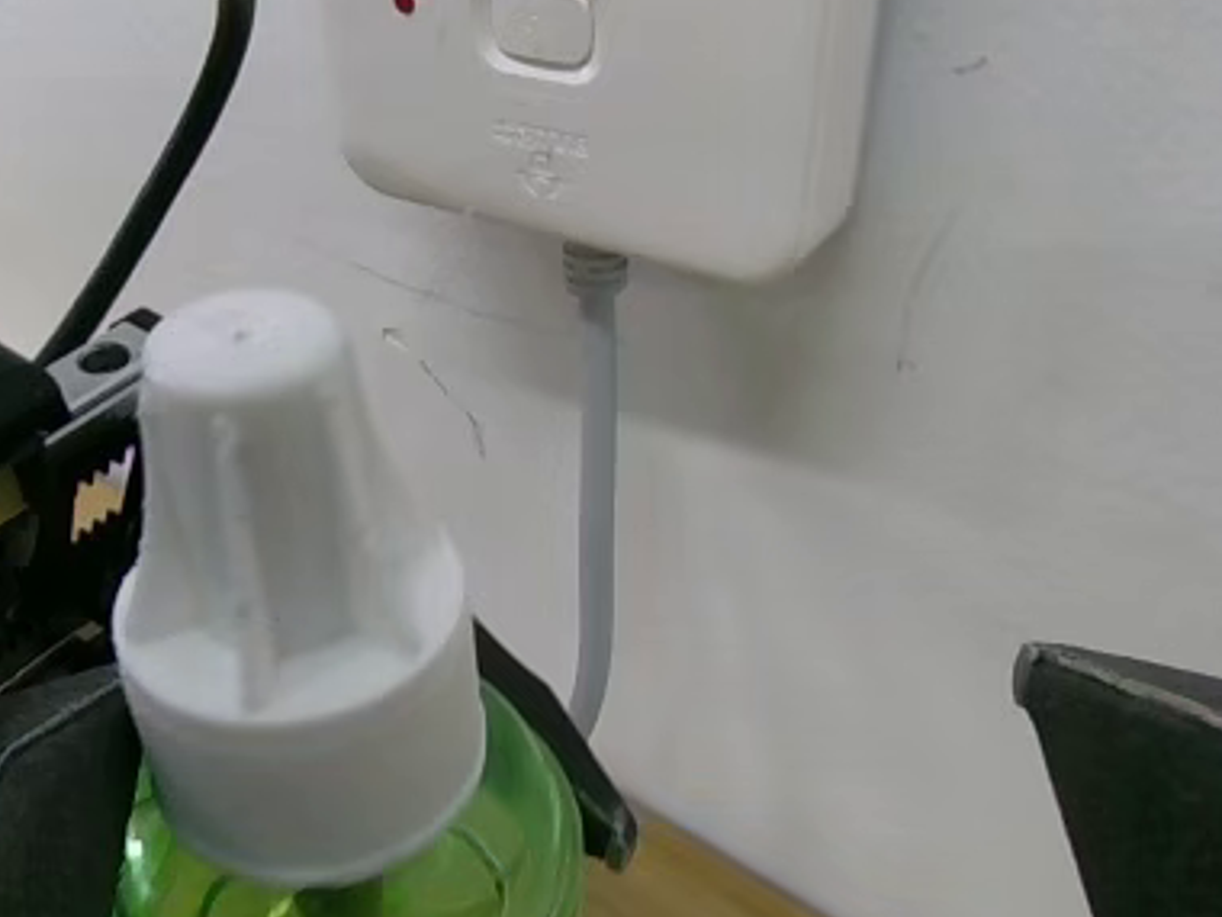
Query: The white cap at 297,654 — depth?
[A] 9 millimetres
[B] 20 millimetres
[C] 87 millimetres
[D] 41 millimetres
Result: [C]
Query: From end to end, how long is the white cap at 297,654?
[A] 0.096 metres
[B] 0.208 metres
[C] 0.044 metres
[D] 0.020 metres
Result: [C]
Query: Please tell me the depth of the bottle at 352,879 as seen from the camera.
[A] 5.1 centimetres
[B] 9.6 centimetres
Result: [B]
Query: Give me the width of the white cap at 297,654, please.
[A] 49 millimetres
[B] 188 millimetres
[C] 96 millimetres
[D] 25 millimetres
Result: [D]
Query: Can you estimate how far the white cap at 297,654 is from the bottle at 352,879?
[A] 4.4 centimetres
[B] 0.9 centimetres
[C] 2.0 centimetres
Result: [C]
